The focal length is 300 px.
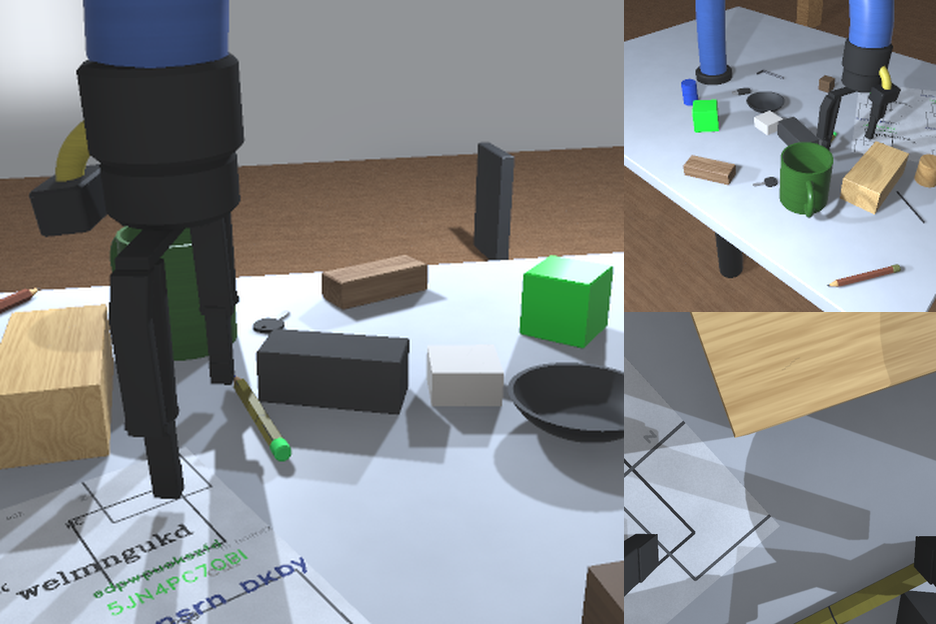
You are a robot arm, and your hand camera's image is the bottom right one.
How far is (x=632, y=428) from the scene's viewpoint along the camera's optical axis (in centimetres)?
12.7

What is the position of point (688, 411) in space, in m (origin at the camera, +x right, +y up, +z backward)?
(-0.038, 0.023, -0.126)

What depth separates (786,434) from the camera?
12.8 centimetres

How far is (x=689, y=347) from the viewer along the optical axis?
0.403 feet

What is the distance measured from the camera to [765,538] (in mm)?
133

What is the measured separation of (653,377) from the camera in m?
0.124

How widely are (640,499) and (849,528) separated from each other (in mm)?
91

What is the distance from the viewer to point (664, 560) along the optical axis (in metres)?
0.134

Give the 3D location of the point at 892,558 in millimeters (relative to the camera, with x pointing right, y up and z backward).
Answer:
(52, -41, -136)

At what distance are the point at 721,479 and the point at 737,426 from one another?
2.01 inches

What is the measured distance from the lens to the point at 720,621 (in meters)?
0.138

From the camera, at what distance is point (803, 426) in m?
0.127

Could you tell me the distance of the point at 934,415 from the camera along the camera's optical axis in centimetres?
12.7

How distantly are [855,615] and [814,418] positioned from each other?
8.6 centimetres

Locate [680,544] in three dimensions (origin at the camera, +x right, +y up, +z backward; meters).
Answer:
(-0.043, -0.033, -0.133)

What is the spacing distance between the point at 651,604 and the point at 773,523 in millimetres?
65
